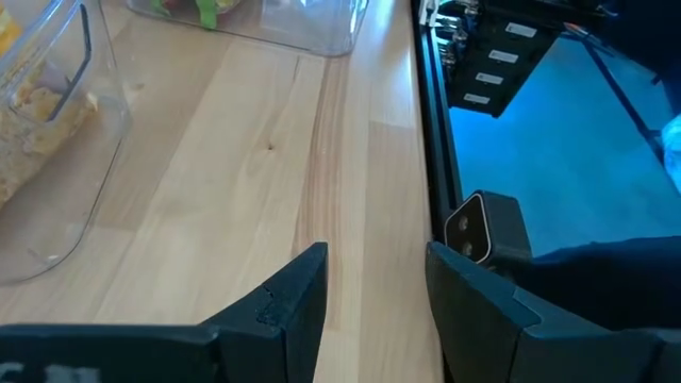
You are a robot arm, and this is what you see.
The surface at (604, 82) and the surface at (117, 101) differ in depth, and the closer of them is the surface at (117, 101).
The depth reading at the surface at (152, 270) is 19.8 cm.
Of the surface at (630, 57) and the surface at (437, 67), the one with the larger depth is the surface at (630, 57).
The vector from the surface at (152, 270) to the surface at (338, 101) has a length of 20.4 cm.
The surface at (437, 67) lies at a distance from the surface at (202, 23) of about 24.7 cm.
